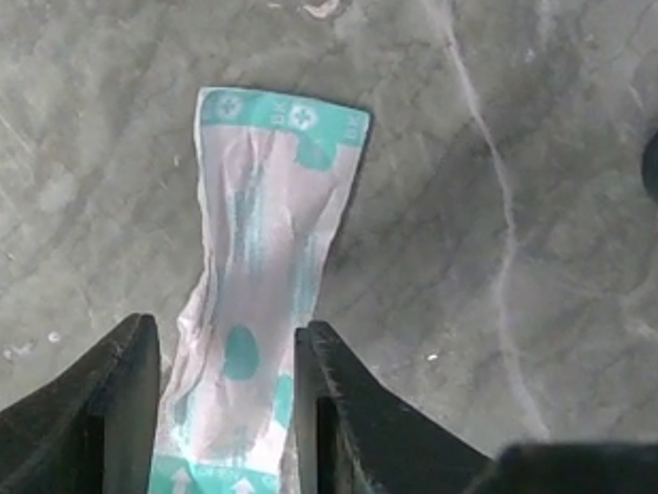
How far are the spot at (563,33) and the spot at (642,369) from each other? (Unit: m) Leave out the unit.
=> 0.068
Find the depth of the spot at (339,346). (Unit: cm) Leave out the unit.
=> 12.9
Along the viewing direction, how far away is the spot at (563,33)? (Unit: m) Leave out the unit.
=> 0.151
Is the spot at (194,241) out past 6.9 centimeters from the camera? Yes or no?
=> yes
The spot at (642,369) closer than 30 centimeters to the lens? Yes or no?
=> yes
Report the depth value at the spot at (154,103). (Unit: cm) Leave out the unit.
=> 15.7
